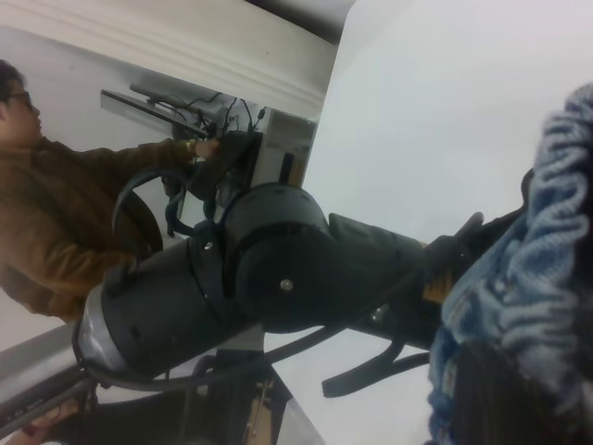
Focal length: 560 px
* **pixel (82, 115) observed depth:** 204.3cm
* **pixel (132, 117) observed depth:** 207.9cm
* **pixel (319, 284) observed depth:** 24.1cm
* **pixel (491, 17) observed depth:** 54.5cm
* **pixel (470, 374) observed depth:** 10.6cm
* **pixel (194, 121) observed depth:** 213.9cm
